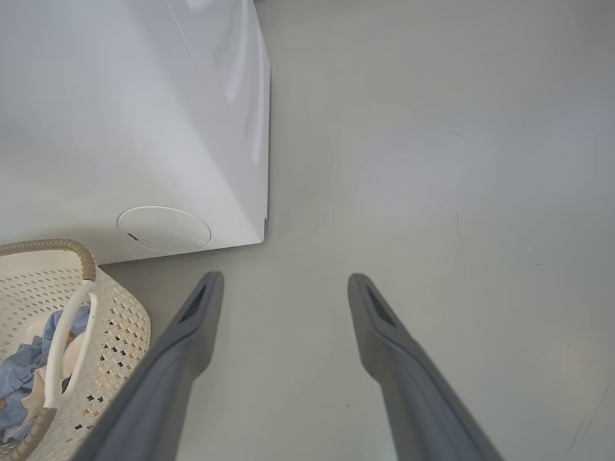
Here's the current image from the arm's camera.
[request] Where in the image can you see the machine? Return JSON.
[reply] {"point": [58, 129]}
